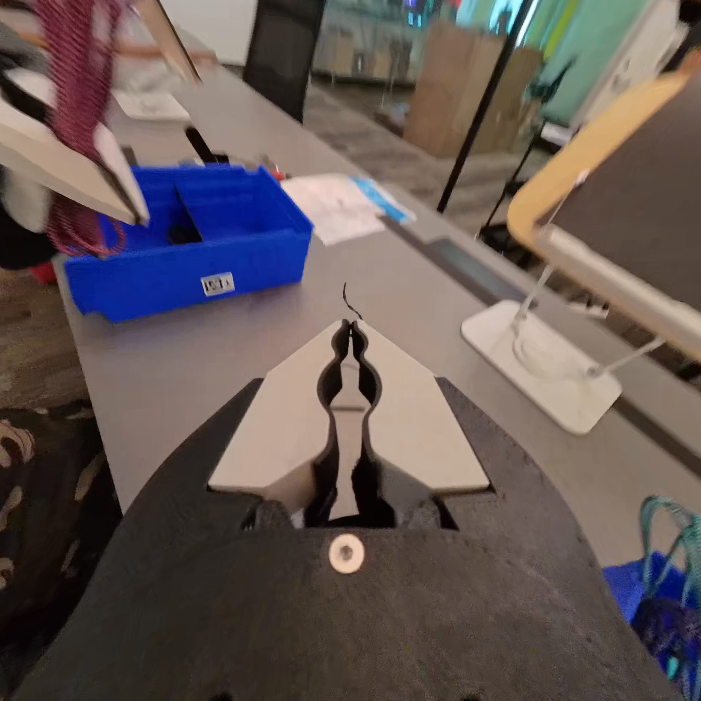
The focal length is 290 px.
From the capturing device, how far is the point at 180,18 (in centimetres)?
345.8

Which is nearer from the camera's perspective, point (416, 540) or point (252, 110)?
point (416, 540)

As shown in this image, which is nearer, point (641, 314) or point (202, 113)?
point (641, 314)

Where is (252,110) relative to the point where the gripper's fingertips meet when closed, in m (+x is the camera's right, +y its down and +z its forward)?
(-0.348, -0.833, 0.887)

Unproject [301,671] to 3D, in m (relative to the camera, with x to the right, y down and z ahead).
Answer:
(-0.006, 0.041, 0.038)

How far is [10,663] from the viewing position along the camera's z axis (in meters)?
0.240

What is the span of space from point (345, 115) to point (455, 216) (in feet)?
7.727

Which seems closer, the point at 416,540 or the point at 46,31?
the point at 416,540

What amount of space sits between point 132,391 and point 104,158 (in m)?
0.261

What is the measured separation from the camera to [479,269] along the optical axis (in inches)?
24.23

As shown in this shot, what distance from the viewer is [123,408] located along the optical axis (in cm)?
31.3

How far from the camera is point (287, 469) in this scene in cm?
6.7

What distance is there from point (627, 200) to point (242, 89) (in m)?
1.431

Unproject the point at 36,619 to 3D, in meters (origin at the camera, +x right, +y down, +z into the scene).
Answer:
(-0.302, 0.259, 0.283)

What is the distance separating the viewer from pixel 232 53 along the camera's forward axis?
3.920 metres

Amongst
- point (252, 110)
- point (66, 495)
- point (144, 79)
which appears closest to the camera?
point (66, 495)

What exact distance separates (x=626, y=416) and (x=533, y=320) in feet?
0.634

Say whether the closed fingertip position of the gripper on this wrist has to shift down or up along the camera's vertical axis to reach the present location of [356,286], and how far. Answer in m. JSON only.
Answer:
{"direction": "up", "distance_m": 0.097}

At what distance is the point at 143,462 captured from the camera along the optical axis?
0.285 m

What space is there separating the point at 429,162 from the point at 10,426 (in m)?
3.642

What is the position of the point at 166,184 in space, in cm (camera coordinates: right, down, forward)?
(-28.6, -25.7, 45.7)

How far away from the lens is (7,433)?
1.035 feet

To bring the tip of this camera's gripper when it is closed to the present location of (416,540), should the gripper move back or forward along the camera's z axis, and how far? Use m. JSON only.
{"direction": "back", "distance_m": 0.101}

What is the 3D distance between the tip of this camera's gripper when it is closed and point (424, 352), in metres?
0.309

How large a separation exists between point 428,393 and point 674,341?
37.9 centimetres

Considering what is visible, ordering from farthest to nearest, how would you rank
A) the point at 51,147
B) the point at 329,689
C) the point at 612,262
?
the point at 612,262 > the point at 51,147 > the point at 329,689

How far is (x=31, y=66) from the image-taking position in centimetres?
15.8
